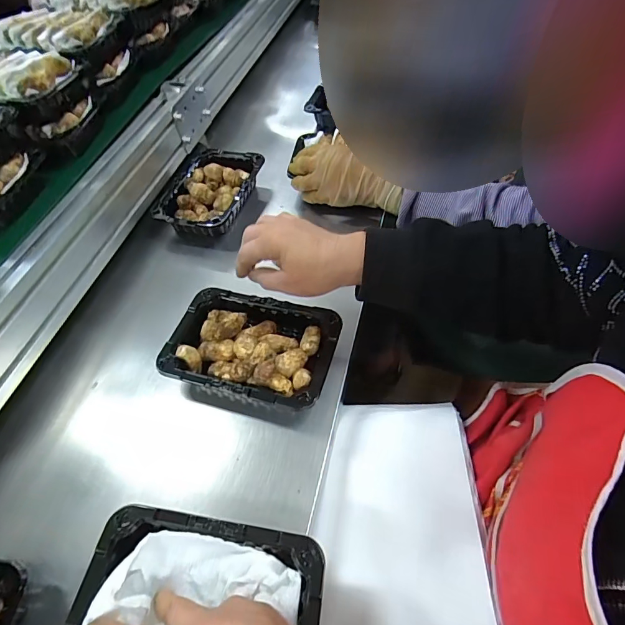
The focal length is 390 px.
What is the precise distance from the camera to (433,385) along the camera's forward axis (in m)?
1.006

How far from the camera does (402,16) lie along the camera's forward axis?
46.8cm

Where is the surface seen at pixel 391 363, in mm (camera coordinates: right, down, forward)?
(197, 126, 975)

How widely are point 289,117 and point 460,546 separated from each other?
98.6 cm

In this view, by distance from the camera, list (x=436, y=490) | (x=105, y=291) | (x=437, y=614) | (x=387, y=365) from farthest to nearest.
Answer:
(x=387, y=365)
(x=105, y=291)
(x=436, y=490)
(x=437, y=614)

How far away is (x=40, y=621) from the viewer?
340 mm

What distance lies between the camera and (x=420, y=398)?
1.018 meters

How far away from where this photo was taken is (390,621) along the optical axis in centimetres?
33.9

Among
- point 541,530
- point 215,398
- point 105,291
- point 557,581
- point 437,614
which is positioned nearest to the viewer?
point 557,581

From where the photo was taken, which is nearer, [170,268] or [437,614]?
[437,614]

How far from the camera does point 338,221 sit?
60.7 centimetres

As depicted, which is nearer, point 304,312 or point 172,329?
point 304,312

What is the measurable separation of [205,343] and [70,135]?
1.072 feet

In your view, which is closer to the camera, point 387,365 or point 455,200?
point 455,200

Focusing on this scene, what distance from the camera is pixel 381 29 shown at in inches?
20.15

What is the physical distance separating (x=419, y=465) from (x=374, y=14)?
532 mm

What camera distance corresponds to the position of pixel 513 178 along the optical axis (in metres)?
0.584

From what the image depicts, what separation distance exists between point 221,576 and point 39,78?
58.4 cm

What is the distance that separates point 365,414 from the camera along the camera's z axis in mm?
468

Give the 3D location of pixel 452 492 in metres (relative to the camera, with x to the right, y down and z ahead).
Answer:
(0.136, 0.174, 0.381)

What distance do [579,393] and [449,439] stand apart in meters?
0.181

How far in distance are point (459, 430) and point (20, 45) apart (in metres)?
0.752

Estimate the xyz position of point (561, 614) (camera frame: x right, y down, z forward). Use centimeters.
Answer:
(11.0, 13.4, 17.3)
